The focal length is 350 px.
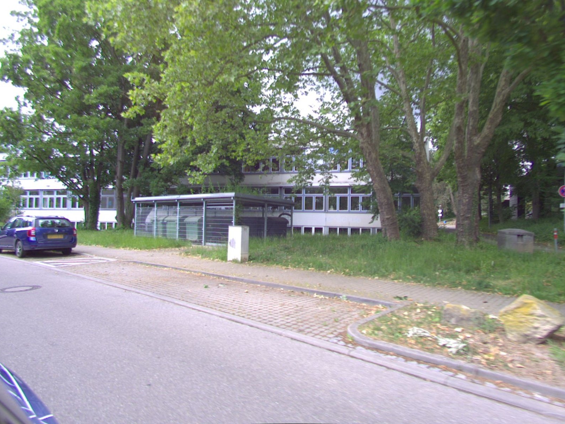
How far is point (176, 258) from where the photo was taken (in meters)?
13.0

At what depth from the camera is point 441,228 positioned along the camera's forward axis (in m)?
16.3

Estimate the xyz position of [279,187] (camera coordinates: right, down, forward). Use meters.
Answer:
(-0.31, -2.47, 35.87)

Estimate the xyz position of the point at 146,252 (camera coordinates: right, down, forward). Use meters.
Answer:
(-5.80, 1.68, 15.32)

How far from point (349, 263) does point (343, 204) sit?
103ft

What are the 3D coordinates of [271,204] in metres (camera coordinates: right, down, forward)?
(-0.57, -0.39, 17.84)

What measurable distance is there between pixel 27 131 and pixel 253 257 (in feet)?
81.3

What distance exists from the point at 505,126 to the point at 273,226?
1570 centimetres

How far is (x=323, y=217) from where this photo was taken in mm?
34408

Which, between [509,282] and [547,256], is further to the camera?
[547,256]

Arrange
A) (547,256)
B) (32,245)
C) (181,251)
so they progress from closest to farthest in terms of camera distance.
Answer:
1. (547,256)
2. (32,245)
3. (181,251)

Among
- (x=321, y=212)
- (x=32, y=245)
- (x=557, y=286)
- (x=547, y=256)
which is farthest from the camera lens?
(x=321, y=212)

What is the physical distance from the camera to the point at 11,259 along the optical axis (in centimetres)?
1349

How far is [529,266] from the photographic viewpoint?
8.08 m

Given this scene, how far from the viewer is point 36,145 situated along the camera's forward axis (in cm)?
2608

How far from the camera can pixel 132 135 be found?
24.3 meters

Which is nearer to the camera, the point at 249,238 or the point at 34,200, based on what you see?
the point at 249,238

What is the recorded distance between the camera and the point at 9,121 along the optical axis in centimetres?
2265

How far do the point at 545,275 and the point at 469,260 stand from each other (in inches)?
68.9

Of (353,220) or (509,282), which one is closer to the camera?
(509,282)

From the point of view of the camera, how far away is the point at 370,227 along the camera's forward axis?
32.9 meters

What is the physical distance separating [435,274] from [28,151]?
90.0 ft

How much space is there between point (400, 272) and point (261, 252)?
232 inches
